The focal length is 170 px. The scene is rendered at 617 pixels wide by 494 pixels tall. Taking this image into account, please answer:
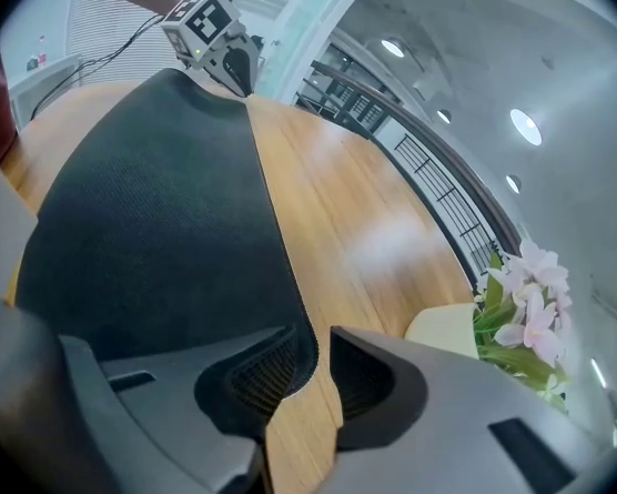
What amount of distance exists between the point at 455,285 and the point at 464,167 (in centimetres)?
52.1

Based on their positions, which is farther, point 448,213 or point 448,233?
point 448,213

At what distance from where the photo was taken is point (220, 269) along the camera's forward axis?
112 mm

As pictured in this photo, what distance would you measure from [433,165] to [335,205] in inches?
238.85

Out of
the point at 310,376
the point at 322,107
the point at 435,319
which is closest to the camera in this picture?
the point at 310,376

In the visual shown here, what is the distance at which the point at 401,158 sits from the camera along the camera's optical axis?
16.208ft

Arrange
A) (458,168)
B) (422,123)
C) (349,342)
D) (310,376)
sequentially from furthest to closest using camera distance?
(422,123)
(458,168)
(310,376)
(349,342)

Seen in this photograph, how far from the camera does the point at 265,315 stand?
4.45 inches

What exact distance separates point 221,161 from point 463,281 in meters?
0.61

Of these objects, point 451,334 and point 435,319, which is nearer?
point 451,334

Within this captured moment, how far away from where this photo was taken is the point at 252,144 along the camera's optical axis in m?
0.20

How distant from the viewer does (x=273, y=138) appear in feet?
0.80

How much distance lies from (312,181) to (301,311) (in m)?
0.18

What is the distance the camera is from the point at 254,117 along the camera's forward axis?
0.26 m

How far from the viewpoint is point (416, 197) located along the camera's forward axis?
50.4 centimetres

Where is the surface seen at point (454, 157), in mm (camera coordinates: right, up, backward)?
(599, 370, -504)

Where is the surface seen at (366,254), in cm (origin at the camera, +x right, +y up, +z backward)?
(7.4, -1.0, -20.6)

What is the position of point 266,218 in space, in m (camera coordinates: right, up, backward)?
(-0.039, 0.027, -0.155)

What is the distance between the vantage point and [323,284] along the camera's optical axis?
15.2 centimetres

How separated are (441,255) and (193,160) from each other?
51.2cm

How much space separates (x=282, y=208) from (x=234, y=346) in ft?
0.45

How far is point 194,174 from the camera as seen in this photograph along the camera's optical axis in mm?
136
